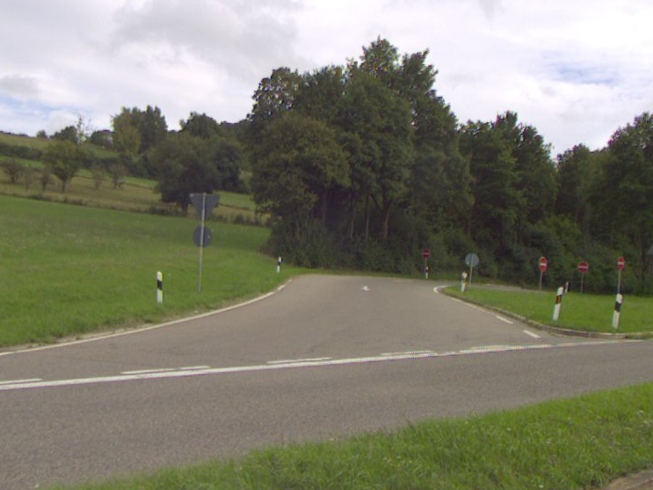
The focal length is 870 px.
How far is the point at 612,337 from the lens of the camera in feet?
76.9

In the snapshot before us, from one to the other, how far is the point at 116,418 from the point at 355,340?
1020cm

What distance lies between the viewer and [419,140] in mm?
75269

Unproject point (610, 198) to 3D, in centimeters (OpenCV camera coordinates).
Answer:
(2193, -347, 7455)

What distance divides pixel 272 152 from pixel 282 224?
617cm

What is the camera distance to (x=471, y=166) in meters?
77.9

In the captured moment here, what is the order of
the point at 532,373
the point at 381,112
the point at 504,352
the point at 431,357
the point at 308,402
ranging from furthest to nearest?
the point at 381,112, the point at 504,352, the point at 431,357, the point at 532,373, the point at 308,402

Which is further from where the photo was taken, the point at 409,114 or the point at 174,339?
the point at 409,114

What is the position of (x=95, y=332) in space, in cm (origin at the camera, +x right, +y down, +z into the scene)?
(-466, 169, 1715)

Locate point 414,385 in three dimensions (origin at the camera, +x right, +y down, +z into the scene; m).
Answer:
(1.14, 1.83, 12.09)

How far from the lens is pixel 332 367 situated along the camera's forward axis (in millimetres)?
13800

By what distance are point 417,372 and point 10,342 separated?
693 centimetres

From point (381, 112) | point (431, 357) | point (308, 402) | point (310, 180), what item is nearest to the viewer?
point (308, 402)

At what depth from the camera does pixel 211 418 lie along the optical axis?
8.69 meters

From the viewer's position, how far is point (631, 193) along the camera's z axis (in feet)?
247

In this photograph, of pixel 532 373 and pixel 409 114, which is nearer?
pixel 532 373

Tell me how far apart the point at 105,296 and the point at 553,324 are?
12466mm

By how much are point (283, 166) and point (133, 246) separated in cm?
1657

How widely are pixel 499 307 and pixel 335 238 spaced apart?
39450 mm

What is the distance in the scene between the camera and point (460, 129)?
7536 cm

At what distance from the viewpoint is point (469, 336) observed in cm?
2103

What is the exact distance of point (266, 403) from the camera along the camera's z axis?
9.85 meters

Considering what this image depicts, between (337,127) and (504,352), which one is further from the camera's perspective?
(337,127)
